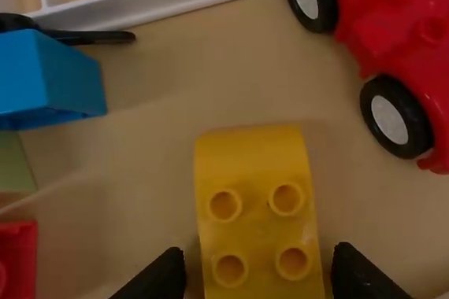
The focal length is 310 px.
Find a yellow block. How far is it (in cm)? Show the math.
Position in the image: (260, 234)
Opposite edges: (199, 235), (316, 222)
Size in the image = √((316 - 199)² + (235 - 222)²) = 118 px
Real size ≈ 3.1 cm
Depth = focal length · real size / size in the image = 310 · 3.1 / 118 = 8.1 cm
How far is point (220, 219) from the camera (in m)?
0.079
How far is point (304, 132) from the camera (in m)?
0.107
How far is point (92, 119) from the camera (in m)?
0.107
